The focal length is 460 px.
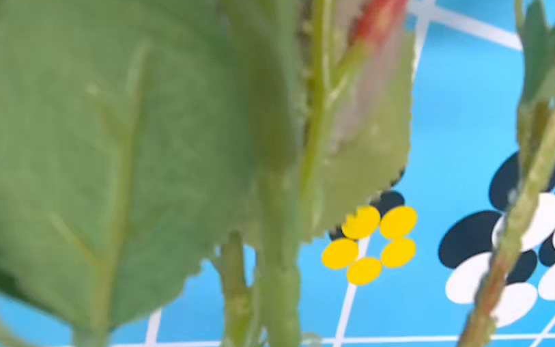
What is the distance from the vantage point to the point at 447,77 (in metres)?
0.206

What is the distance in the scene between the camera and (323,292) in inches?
10.32

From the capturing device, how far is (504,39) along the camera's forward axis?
0.201m

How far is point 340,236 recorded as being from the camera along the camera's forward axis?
0.242 metres

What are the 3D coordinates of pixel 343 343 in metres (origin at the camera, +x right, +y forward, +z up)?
(0.044, 0.293, -0.106)

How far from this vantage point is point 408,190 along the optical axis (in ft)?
0.774

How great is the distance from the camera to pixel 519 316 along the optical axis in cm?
31.7

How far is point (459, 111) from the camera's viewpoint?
21.6 cm

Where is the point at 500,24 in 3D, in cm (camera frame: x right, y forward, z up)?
(9.0, 19.7, 5.4)

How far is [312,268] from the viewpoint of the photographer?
0.818 feet

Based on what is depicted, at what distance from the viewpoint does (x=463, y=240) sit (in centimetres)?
26.3

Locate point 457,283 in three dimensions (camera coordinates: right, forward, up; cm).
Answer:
(11.3, 28.3, -6.5)
